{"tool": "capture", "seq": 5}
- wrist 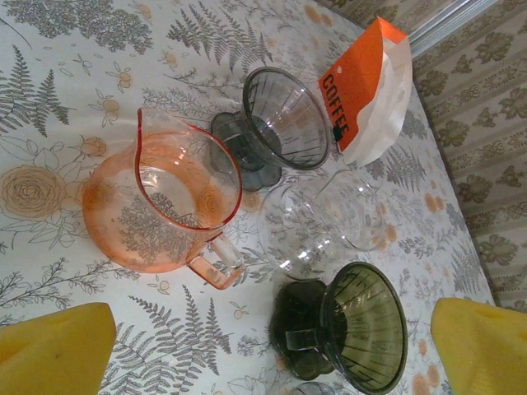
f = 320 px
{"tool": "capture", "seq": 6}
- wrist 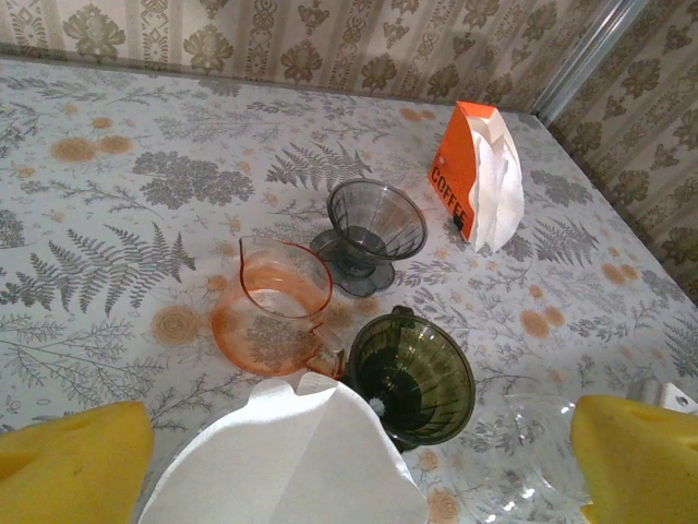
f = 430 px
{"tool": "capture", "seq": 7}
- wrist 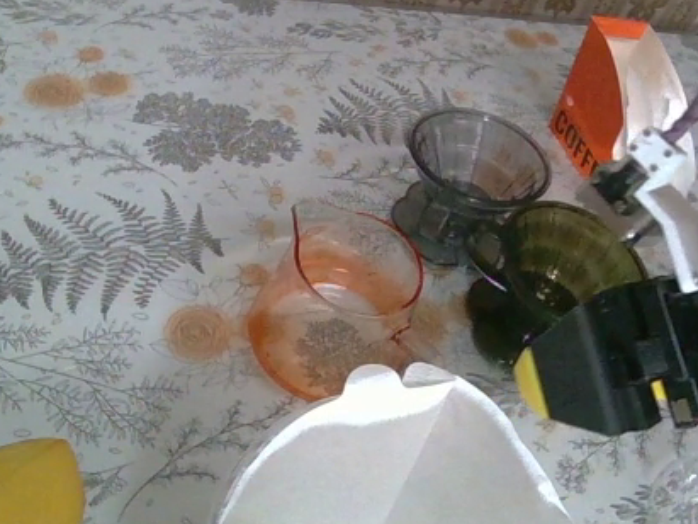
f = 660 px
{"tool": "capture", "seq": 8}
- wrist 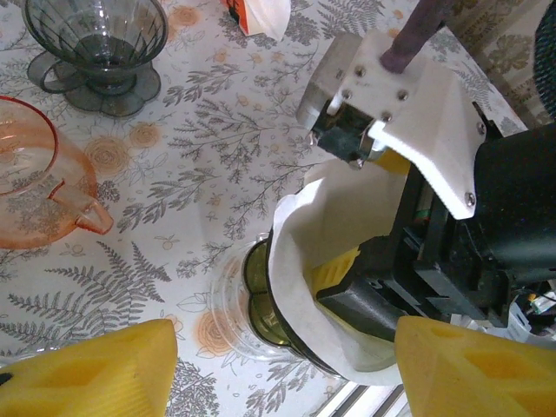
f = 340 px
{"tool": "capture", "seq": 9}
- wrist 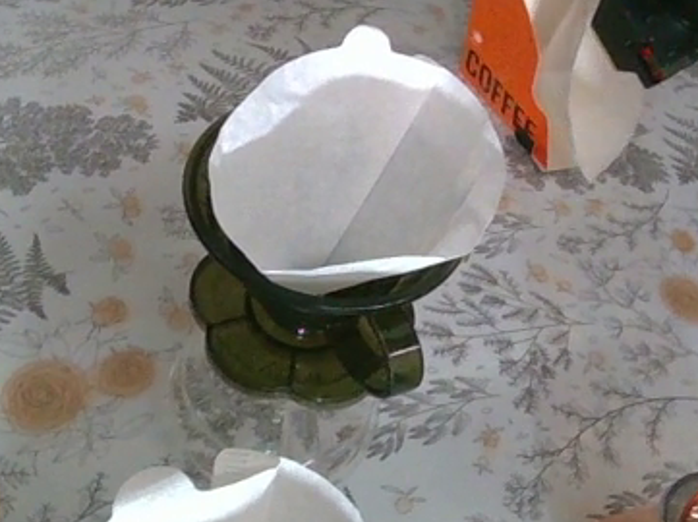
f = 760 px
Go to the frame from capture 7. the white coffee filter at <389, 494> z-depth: 22.3 cm
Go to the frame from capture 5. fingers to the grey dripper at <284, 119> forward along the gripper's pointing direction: 27.4 cm
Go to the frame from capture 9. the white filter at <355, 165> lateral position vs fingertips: 0.1 cm left
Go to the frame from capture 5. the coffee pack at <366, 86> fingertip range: 39.2 cm
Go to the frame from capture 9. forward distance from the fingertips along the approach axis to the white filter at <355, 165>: 20.8 cm
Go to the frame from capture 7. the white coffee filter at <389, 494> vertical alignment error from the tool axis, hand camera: 10.8 cm down
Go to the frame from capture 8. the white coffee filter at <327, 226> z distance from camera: 17.8 cm
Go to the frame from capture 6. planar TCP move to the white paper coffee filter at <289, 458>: 3.1 cm left; 9.3 cm down
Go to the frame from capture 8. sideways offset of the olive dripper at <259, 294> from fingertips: 1.6 cm left
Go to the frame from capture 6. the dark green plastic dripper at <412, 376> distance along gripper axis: 22.9 cm
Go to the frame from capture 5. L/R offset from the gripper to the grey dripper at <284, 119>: 1.6 cm right
